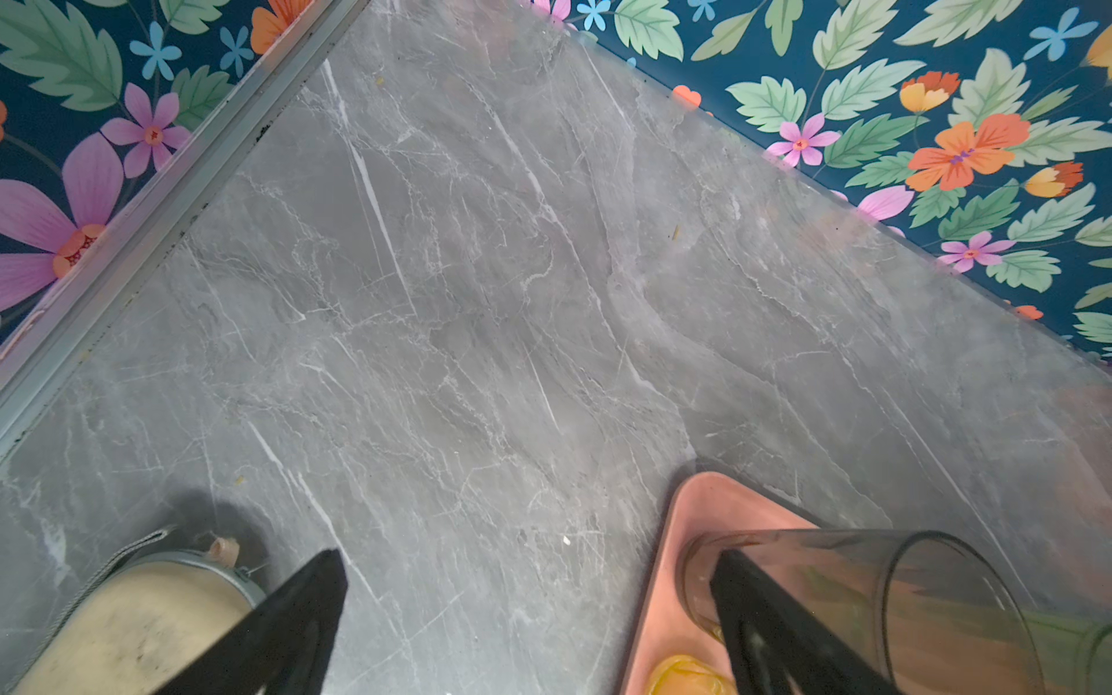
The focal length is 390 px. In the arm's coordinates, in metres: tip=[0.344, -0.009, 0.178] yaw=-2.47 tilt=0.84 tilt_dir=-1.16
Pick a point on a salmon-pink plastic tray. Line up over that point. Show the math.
Salmon-pink plastic tray: pixel (716, 505)
Spot straight below the gripper: (467, 523)
Offset right in the image ≈ 0.181 m
Offset up in the image ≈ 0.009 m
Image right, in the arm's axes = (cos(yaw), sin(yaw)) = (cos(-2.47), sin(-2.47)) = (-0.783, -0.622)
Image up, in the arm's axes = (-sin(yaw), cos(yaw)) = (0.622, -0.783)
Move = offset right * image right + offset up * image up = 0.181 * (-0.783, -0.622) + 0.009 * (0.622, -0.783) = (-0.136, -0.120) m
Goal = tip + move = (0.344, -0.009) + (-0.136, -0.120) = (0.208, -0.129) m
Distance to move = sqrt((-0.136)^2 + (-0.120)^2) = 0.181 m
Already lined up (within 0.02 m)? 0.181 >= 0.02, so no
